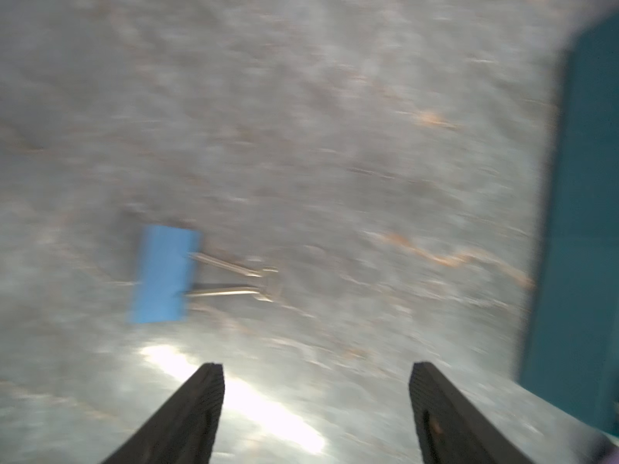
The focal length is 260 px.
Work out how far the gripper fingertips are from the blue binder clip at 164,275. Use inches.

Around 4.1 in

